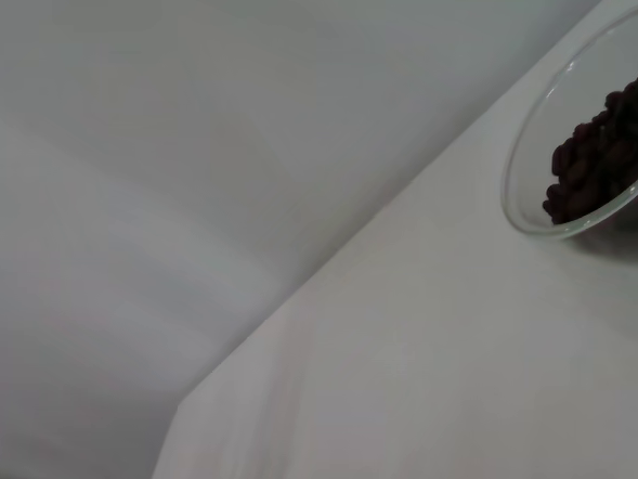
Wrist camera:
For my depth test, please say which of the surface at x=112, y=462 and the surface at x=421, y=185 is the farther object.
surface at x=112, y=462
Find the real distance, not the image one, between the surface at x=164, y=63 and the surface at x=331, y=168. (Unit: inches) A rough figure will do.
6
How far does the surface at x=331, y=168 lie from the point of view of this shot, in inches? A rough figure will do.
22
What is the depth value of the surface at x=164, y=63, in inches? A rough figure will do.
20
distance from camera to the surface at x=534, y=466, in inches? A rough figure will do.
11
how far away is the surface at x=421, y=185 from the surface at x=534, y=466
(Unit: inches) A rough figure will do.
11
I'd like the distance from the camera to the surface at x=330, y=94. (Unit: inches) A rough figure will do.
20
